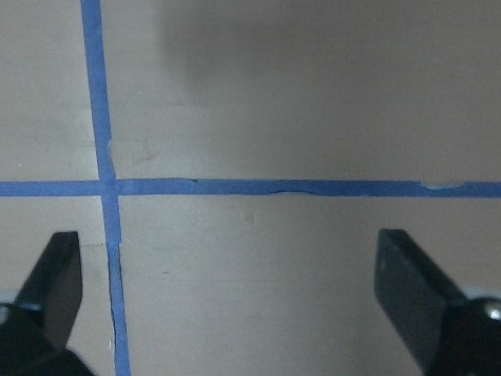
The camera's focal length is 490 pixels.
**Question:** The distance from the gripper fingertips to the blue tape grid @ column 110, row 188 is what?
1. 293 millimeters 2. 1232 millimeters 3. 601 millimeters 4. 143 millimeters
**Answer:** 4

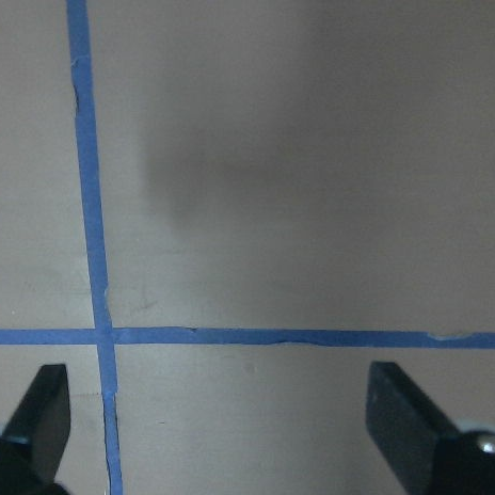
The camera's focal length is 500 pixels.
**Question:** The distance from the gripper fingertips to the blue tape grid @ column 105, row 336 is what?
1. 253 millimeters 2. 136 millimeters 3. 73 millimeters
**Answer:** 2

